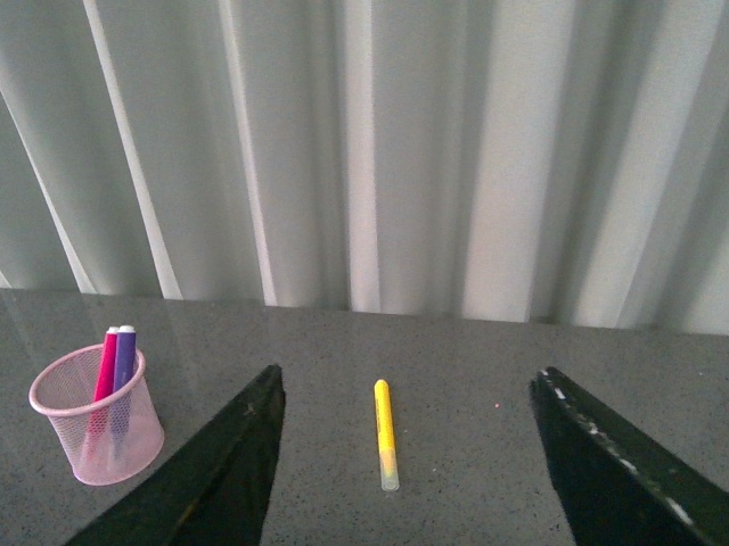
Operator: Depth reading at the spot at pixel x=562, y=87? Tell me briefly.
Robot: 47.9 centimeters, roughly.
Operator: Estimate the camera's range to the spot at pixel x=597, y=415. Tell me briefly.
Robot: Its depth is about 7.9 centimeters.
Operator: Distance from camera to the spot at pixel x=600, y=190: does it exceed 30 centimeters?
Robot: yes
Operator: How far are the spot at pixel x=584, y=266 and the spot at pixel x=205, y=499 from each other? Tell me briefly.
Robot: I get 64.1 centimeters.
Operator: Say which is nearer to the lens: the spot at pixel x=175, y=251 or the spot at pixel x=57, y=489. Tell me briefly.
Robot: That's the spot at pixel x=57, y=489.
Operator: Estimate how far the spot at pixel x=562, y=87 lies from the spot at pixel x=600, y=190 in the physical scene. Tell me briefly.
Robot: About 15.3 centimeters apart.
